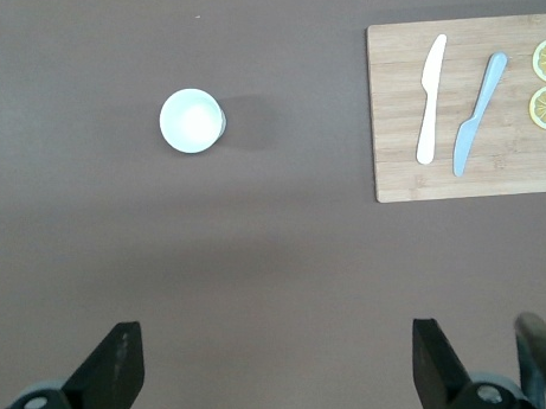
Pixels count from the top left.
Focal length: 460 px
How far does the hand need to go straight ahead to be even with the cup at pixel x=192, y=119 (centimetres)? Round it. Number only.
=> 41
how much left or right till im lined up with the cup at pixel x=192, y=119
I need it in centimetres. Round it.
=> left 13
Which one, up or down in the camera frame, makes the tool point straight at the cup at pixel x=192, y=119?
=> up
